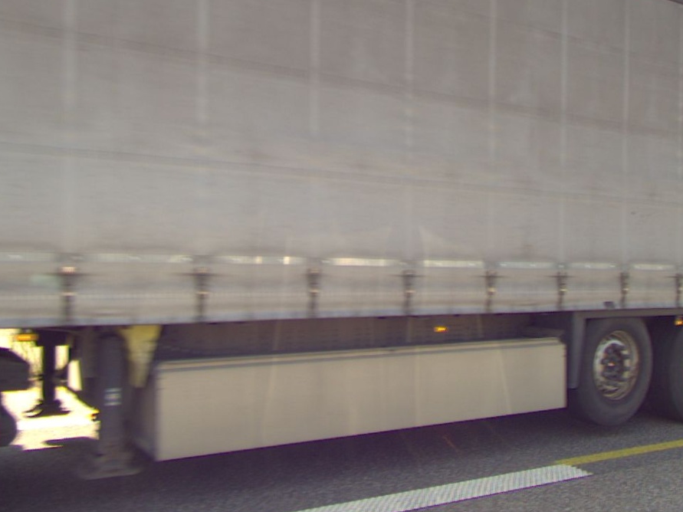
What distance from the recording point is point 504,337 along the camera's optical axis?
20.0 ft

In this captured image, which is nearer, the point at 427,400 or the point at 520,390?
the point at 427,400

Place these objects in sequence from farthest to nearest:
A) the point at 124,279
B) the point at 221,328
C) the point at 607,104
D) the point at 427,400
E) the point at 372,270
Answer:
the point at 607,104 → the point at 427,400 → the point at 372,270 → the point at 221,328 → the point at 124,279

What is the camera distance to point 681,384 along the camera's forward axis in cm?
731

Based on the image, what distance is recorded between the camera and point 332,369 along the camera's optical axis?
5.12m

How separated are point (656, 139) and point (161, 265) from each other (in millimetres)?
4781

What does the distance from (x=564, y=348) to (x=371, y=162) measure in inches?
96.5

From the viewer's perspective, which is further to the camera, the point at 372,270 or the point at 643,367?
the point at 643,367

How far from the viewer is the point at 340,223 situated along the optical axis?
5.04 meters

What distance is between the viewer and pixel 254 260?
4.69 metres

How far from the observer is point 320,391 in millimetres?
5022

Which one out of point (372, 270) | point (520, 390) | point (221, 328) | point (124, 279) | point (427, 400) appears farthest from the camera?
point (520, 390)

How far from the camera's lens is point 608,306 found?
693 cm

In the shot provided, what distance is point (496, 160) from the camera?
584 cm

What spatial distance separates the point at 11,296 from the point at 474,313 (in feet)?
12.8

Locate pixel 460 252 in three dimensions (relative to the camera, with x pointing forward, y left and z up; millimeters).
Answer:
(5604, -869, 24)

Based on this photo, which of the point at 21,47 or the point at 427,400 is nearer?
the point at 21,47

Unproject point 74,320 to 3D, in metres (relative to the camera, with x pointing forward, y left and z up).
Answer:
(4.10, 1.47, -0.34)

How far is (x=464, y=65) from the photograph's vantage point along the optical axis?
5620mm

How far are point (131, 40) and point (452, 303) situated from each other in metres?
2.87

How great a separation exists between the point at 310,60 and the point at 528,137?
2.06 meters

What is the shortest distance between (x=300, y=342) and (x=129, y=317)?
1.60 metres

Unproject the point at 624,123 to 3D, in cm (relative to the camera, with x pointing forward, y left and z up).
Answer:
(664, -245, 110)
